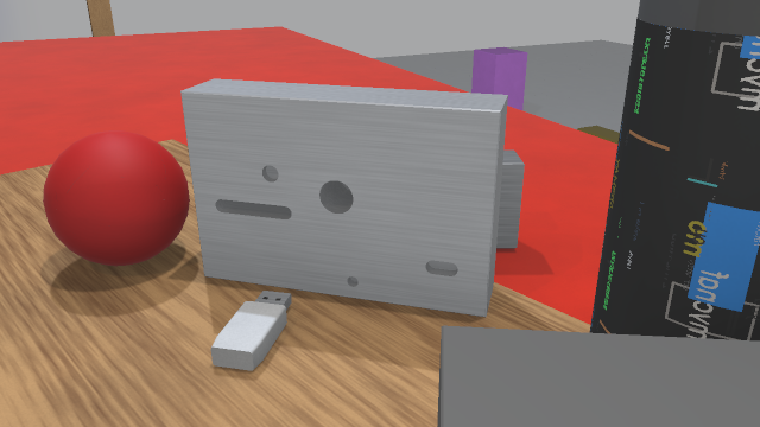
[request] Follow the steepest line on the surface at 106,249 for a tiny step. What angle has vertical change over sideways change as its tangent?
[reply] Roughly 66°
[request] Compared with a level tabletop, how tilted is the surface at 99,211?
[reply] Roughly 77°
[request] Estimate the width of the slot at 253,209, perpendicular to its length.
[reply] Roughly 0.2 in
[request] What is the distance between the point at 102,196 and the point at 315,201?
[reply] Roughly 3.4 in
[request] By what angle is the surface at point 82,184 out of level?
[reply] Roughly 59°
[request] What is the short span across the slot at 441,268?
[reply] Roughly 0.2 in
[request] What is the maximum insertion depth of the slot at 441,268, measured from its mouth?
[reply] Roughly 0.2 in
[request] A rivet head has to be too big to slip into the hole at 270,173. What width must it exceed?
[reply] Roughly 0.3 in
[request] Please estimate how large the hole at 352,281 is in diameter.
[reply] Roughly 0.2 in
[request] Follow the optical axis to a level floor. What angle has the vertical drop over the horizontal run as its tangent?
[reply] Roughly 23°
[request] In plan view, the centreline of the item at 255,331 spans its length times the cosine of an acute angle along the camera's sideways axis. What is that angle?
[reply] Roughly 77°
